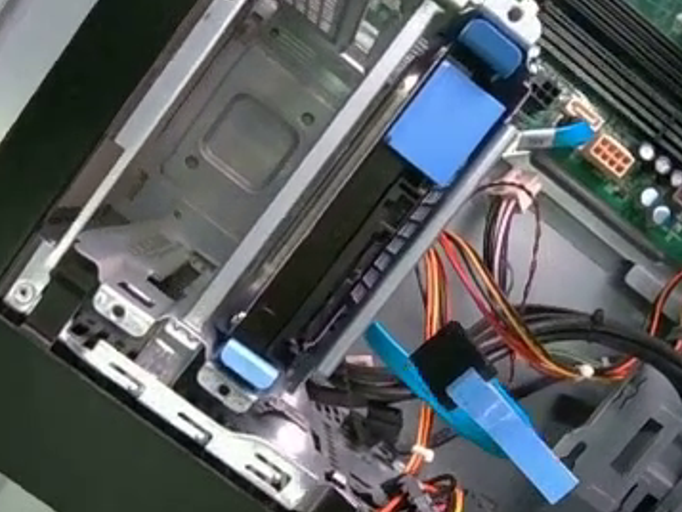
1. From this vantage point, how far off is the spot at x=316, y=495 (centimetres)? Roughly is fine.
20 cm.
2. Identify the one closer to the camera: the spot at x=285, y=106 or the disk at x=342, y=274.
The disk at x=342, y=274.
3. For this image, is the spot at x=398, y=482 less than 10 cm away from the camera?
No.
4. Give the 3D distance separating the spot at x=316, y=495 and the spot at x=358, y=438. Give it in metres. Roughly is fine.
0.12 m.
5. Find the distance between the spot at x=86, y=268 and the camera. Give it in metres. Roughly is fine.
0.19 m.
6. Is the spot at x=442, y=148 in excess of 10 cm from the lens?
Yes.
